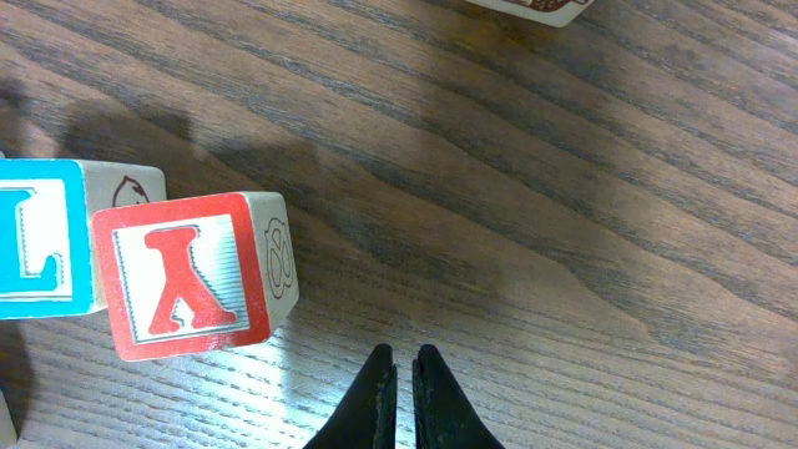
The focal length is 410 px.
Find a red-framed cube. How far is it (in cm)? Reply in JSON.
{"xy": [195, 253], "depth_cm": 7.7}
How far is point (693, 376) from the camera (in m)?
0.12
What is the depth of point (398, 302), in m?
0.11
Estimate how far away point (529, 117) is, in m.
0.11
